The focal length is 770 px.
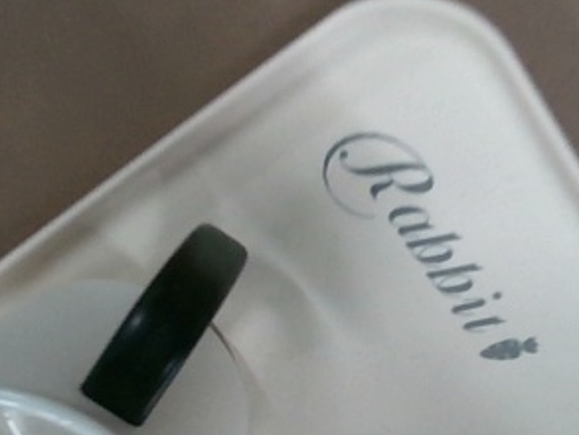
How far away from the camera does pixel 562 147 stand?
0.211 meters

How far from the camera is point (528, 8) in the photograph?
21.0 centimetres

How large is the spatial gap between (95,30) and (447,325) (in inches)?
5.31

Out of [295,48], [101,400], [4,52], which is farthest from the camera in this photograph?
[4,52]

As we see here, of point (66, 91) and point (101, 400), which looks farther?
point (66, 91)

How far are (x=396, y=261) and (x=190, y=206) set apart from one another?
0.208ft

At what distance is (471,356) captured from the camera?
23.4 cm

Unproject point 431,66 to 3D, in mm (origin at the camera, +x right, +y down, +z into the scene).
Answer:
(39, -41, 211)

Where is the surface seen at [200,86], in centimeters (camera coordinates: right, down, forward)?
(-2.5, -3.8, 22.6)

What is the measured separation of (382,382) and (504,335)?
41mm

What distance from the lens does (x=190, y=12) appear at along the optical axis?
221 millimetres

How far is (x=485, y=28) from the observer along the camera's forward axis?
0.201 m

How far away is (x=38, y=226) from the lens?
9.56 inches

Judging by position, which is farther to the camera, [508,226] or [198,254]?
[508,226]

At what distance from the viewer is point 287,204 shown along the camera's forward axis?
0.228 metres

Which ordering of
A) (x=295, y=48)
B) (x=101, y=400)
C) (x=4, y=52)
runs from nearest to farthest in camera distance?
(x=101, y=400), (x=295, y=48), (x=4, y=52)

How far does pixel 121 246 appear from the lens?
0.772ft

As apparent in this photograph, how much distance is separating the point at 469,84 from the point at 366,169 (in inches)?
1.46

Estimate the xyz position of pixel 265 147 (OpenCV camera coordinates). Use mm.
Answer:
(-7, -20, 224)

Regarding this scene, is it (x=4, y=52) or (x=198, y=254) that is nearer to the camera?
(x=198, y=254)

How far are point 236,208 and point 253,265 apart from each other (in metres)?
0.019

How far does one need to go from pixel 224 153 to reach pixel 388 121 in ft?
0.158

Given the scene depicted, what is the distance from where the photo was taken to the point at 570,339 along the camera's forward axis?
22.8 cm
